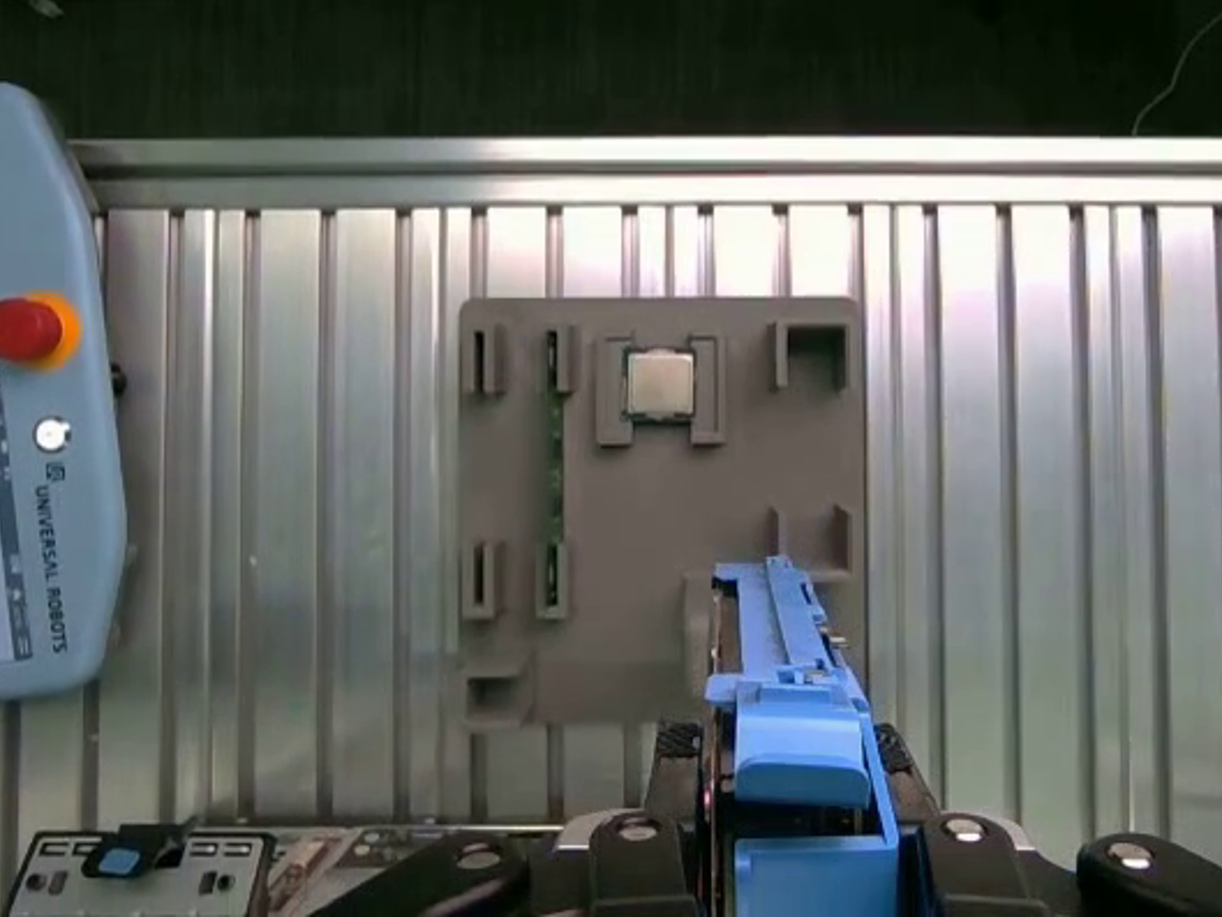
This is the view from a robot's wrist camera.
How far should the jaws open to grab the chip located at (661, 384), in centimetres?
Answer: ~3.5 centimetres.
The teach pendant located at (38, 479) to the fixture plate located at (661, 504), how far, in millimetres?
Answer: ~297 millimetres.
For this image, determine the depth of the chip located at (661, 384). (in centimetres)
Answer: ~45.7 centimetres.
